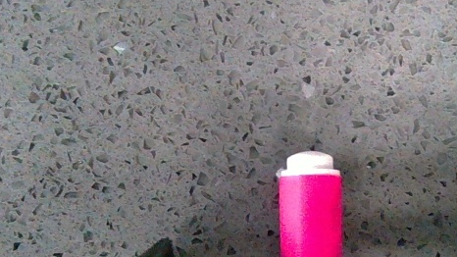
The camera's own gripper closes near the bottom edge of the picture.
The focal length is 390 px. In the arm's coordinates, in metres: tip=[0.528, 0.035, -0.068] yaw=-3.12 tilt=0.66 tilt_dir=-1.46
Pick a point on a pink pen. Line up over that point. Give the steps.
Pink pen: pixel (310, 185)
Spot straight below the gripper: (314, 254)
Gap right in the picture ≈ -0.002 m
Gap up in the picture ≈ 0.017 m
Picture right, in the arm's axes = (cos(yaw), sin(yaw)) = (cos(-3.12), sin(-3.12)) = (-1.000, -0.022)
Picture up, in the arm's axes = (-sin(yaw), cos(yaw)) = (0.022, -1.000)
Move = gap right · picture right + gap up · picture up = -0.002 · (-1.000, -0.022) + 0.017 · (0.022, -1.000) = (0.002, -0.017) m
New position = tip + move = (0.528, 0.035) + (0.002, -0.017) = (0.530, 0.018) m
Distance to move = √(0.002² + (-0.017)²) = 0.017 m
Lined up already (within 0.02 m)? 0.017 < 0.02, so yes
